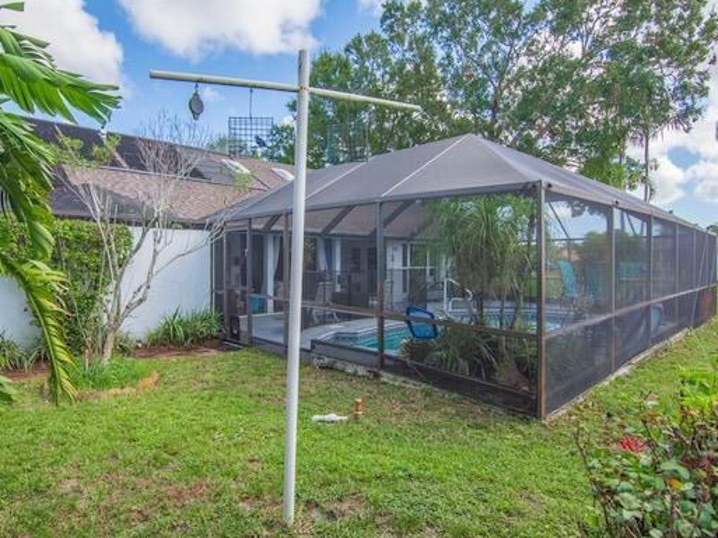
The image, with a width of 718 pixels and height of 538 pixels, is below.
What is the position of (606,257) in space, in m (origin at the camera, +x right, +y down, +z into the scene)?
(3.35, -0.16, 6.42)

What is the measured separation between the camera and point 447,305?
6197 mm

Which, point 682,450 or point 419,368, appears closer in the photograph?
point 682,450

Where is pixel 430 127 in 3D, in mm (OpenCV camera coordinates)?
(3001, -6061, 19455)

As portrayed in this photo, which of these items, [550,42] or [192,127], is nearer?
[192,127]

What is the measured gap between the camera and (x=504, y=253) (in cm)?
588

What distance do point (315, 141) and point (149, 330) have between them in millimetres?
14230

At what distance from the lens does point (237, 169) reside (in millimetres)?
8865

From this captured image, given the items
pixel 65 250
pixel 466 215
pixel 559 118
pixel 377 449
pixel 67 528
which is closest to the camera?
pixel 67 528

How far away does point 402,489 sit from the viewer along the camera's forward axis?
11.5 ft

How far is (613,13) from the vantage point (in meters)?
17.5

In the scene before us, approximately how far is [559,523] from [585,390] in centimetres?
328

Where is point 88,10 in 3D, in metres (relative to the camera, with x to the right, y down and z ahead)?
(-5.89, -5.64, 9.28)

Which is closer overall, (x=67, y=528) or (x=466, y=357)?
(x=67, y=528)

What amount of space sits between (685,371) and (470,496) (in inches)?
83.8

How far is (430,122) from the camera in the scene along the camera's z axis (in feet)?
63.6

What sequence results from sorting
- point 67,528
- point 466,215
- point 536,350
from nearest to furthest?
point 67,528 < point 536,350 < point 466,215

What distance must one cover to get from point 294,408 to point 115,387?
410 centimetres

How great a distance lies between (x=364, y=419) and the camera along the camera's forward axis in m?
5.04

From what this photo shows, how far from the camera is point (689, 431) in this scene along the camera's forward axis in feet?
5.53

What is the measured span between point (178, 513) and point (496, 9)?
2035 centimetres

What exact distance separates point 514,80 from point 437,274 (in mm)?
15252

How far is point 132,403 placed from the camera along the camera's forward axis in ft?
17.8
